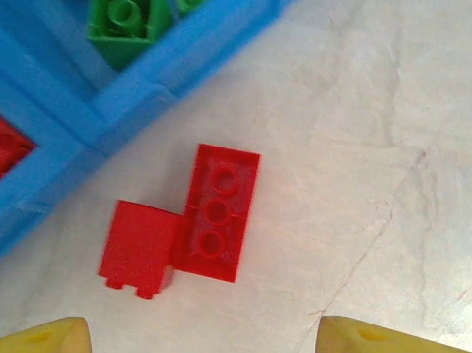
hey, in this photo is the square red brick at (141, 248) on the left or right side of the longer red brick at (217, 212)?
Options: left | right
left
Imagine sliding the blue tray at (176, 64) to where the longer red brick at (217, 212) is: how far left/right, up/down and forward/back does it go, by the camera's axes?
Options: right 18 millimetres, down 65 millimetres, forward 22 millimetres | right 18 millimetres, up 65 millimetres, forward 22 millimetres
right 18 millimetres, down 65 millimetres, forward 22 millimetres
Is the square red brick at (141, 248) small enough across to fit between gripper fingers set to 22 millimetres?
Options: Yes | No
No
